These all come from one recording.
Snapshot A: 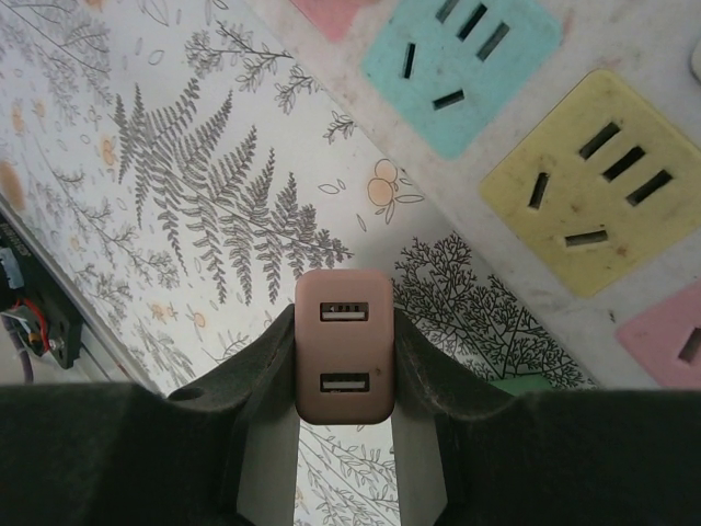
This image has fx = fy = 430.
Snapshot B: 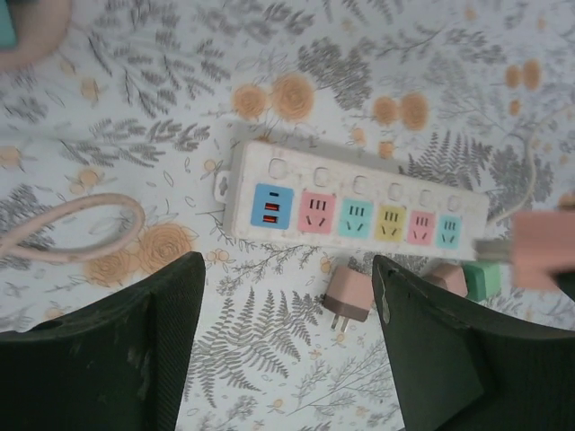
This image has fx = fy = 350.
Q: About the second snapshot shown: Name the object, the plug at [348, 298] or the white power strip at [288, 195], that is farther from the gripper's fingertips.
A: The plug.
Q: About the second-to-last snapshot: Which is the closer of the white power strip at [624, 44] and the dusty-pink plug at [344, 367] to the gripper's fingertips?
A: The dusty-pink plug.
